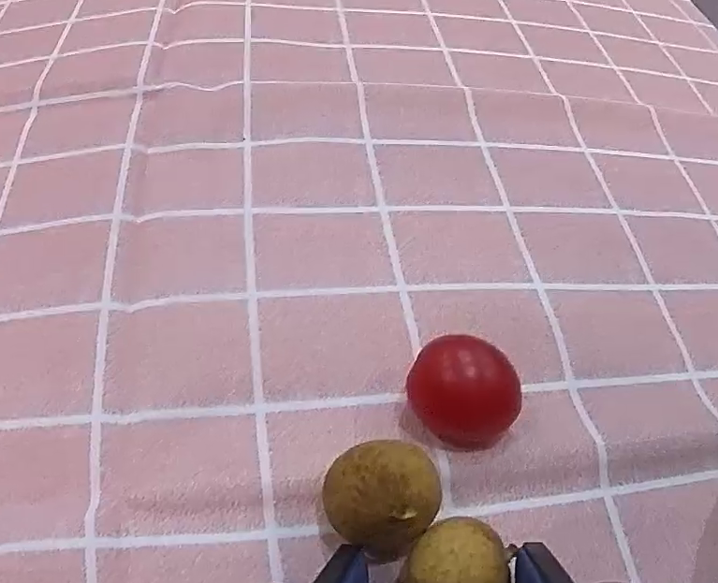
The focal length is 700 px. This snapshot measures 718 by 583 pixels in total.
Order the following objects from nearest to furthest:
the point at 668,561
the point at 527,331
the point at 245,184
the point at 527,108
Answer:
the point at 668,561 → the point at 527,331 → the point at 245,184 → the point at 527,108

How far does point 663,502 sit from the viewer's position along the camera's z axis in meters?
0.184

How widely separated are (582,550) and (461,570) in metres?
0.048

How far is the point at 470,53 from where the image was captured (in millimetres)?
329

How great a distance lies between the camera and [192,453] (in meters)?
0.181

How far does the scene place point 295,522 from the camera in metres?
0.172

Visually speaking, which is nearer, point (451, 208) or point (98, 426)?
point (98, 426)

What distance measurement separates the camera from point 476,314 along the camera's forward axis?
0.222 metres

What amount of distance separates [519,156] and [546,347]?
9.7cm

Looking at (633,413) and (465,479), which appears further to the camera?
(633,413)

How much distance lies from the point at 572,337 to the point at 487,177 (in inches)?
3.10

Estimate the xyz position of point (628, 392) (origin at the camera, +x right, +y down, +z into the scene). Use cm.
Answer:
(8.6, 3.1, 20.9)

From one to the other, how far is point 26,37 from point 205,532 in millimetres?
276

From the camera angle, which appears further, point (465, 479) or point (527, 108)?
point (527, 108)

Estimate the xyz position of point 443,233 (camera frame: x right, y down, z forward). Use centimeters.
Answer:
(2.9, -2.1, 24.4)

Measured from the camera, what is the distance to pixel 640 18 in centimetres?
39.6

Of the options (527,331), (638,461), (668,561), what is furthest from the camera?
(527,331)

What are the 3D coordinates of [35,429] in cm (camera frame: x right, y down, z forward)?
(-9.4, 3.6, 18.1)

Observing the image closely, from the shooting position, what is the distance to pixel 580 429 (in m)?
0.198

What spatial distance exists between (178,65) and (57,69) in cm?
5.9

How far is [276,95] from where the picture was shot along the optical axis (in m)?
0.288

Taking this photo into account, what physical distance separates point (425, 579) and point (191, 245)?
0.136m

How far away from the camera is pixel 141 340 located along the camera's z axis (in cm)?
20.4
